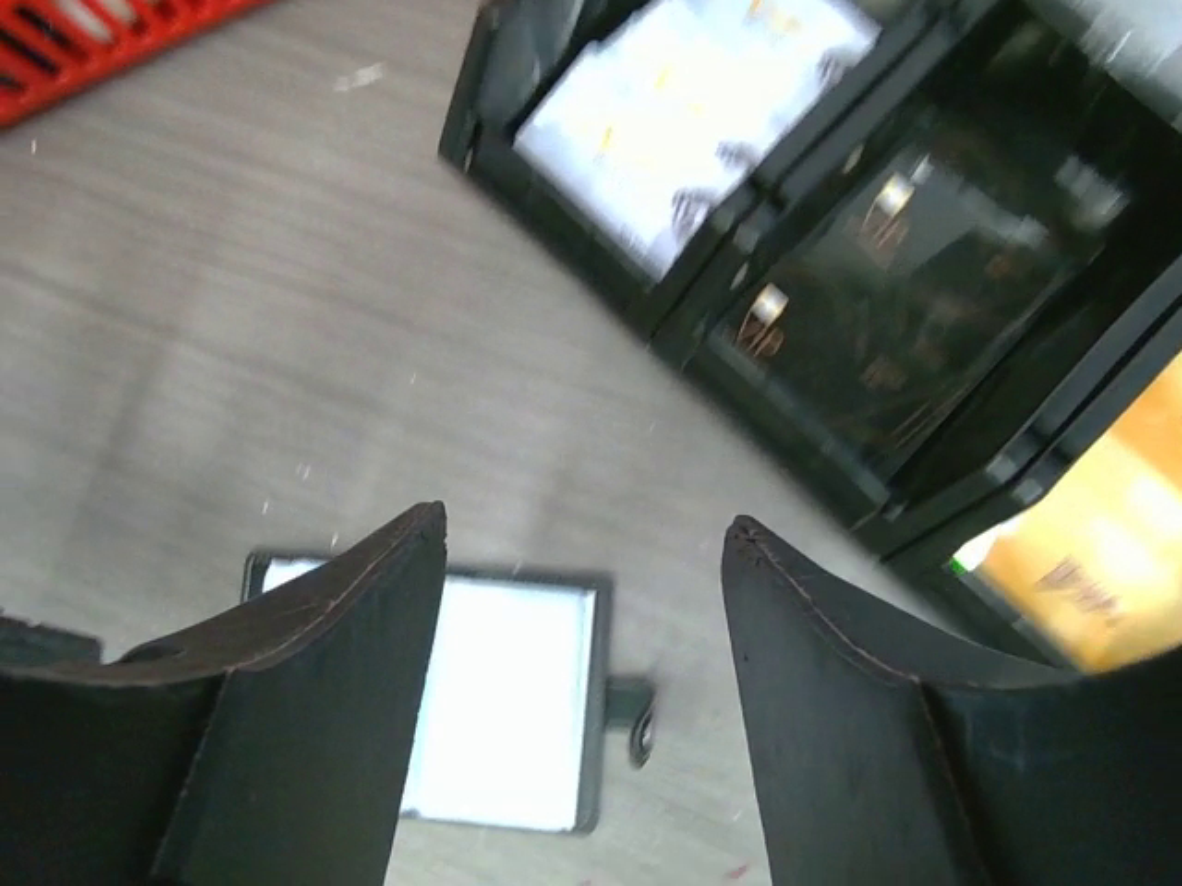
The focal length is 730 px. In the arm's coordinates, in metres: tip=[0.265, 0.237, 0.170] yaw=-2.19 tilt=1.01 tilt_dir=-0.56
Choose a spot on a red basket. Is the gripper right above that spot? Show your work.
Red basket: at (60, 45)
Where the gripper would land: (620, 535)
Offset right in the picture ≈ -0.239 m
Offset up in the picture ≈ 0.208 m
Picture right, in the arm's axes = (cos(yaw), sin(yaw)) = (cos(-2.19), sin(-2.19)) = (-0.580, -0.814)
Picture up, in the arm's axes = (-sin(yaw), cos(yaw)) = (0.814, -0.580)
Move = offset right × picture right + offset up × picture up = -0.239 × (-0.580, -0.814) + 0.208 × (0.814, -0.580) = (0.308, 0.074) m
New position = tip + move = (0.265, 0.237) + (0.308, 0.074) = (0.573, 0.311) m
Distance to move = √(0.308² + 0.074²) = 0.317 m
Lined up (within 0.02 m)? 0.317 ≥ 0.02, so no
